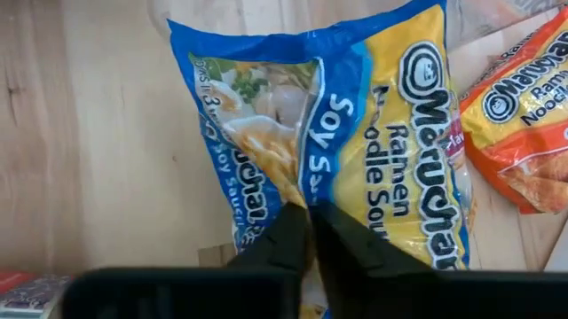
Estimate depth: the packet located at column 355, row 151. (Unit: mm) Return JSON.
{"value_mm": 107}
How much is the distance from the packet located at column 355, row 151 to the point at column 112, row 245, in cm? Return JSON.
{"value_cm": 13.0}
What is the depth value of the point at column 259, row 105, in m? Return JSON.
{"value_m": 0.104}
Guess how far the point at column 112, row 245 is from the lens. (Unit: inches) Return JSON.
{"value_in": 5.8}
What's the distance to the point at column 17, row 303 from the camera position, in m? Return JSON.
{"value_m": 0.103}
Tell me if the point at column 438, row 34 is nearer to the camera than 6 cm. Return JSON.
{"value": false}
